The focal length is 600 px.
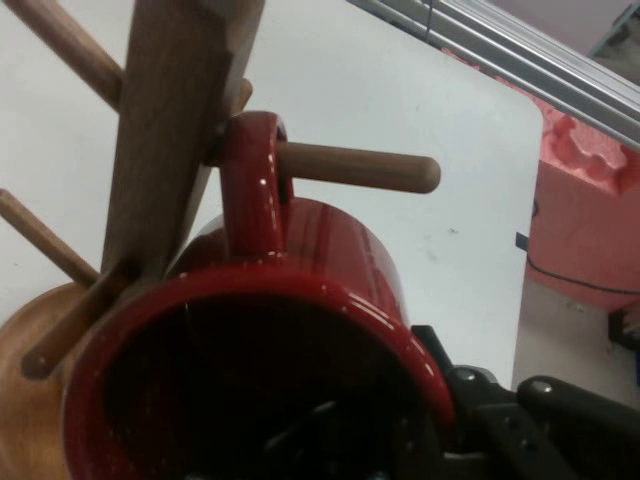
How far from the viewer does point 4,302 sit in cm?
39.1

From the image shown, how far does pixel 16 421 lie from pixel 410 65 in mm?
503

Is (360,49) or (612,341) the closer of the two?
(360,49)

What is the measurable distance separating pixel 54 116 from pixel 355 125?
0.26 meters

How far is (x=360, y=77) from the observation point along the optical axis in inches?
24.35

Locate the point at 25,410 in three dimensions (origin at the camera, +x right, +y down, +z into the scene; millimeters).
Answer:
(-170, 99, 352)

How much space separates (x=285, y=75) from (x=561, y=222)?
2.506ft

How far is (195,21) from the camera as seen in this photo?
126 mm

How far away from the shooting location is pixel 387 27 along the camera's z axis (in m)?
0.67

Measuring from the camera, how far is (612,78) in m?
0.92

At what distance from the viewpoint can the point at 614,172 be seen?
3.483 feet

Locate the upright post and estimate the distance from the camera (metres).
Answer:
(175, 130), 0.150 metres

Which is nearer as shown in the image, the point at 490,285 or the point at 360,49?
the point at 490,285

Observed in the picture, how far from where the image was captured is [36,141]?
45.5 centimetres

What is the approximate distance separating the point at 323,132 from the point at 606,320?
3.462ft

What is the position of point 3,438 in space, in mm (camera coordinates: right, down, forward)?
(-177, 111, 340)

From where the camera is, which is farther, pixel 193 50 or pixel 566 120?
pixel 566 120

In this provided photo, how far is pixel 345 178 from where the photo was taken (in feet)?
0.49
